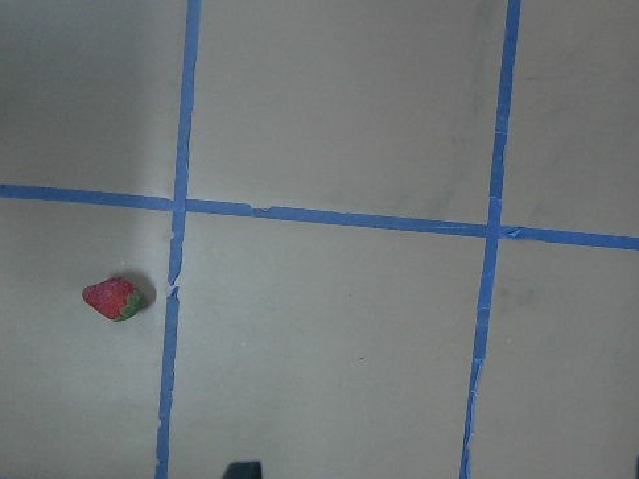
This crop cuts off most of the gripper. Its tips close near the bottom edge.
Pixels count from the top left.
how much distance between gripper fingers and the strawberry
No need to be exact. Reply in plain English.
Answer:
The strawberry sits 37 cm from the gripper's fingertips.
